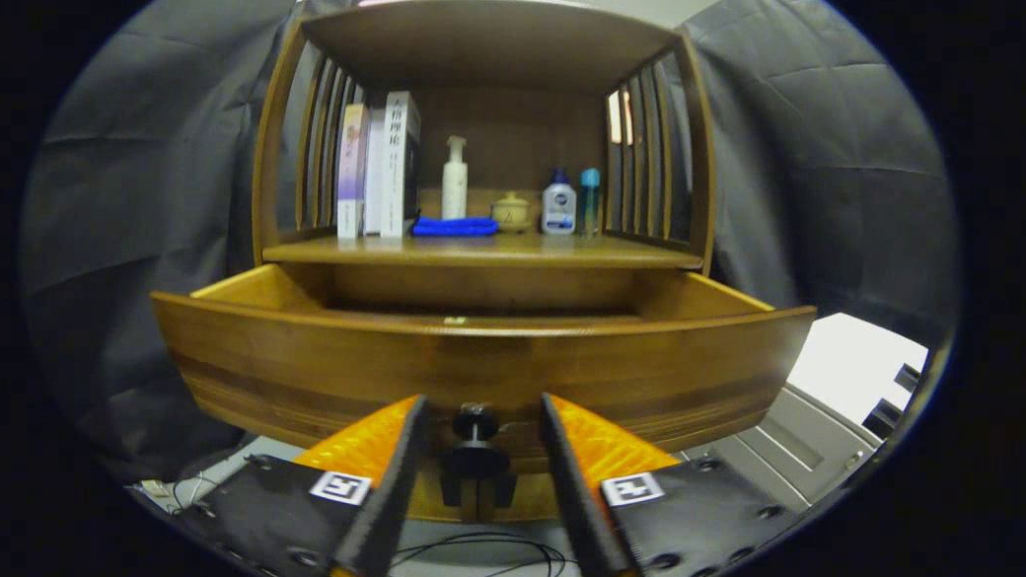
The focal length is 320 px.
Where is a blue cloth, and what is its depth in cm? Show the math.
Position in the image: (454, 226)
Endpoints: (412, 227), (498, 227)
Size in pixels = 498 − 412 = 86 px
Real size ≈ 13.5 cm
Distance from the camera = focal length × real size ÷ size in pixels = 320 × 13.5 ÷ 86 = 50.2 cm
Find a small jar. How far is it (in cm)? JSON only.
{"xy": [512, 213], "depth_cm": 56.5}
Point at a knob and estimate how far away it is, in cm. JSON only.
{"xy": [476, 422], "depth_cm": 15.3}
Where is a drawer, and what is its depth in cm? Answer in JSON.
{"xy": [484, 368], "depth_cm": 15.5}
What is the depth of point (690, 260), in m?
0.335
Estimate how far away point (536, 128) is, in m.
0.620
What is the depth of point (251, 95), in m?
0.707
